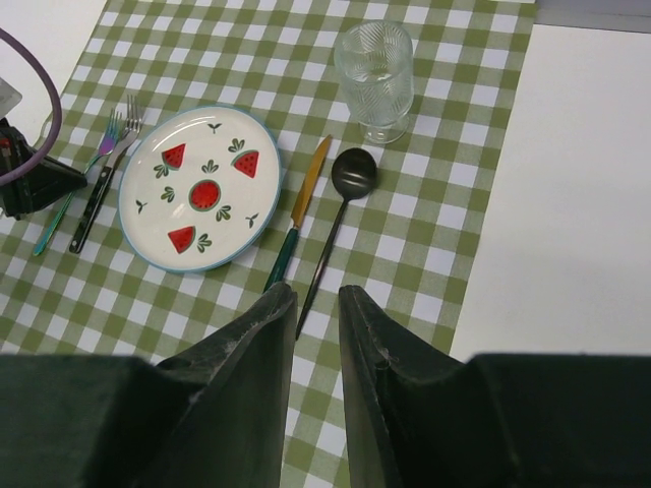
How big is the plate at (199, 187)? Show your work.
Real span: about 20.5 cm
Opposite edges: (136, 252), (263, 125)
Span in pixels = sqrt((263 - 136)^2 + (252 - 125)^2) = 180 px
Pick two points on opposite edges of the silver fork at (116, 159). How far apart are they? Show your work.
Real span: about 20.9 cm
Opposite edges: (80, 251), (138, 104)
Span in pixels = sqrt((138 - 80)^2 + (251 - 104)^2) = 158 px
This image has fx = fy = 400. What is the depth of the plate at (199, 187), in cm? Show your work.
Depth = focal length * real span / span in pixels = 400 * 20.5 / 180 = 45.6 cm
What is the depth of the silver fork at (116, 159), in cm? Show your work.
Depth = focal length * real span / span in pixels = 400 * 20.9 / 158 = 52.9 cm
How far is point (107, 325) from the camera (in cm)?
45.5
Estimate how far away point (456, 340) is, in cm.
37.0
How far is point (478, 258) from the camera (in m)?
0.39
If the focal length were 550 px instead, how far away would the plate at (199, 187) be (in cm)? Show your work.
Depth = focal length * real span / span in pixels = 550 * 20.5 / 180 = 62.6 cm
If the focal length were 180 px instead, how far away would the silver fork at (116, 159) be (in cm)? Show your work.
Depth = focal length * real span / span in pixels = 180 * 20.9 / 158 = 23.8 cm
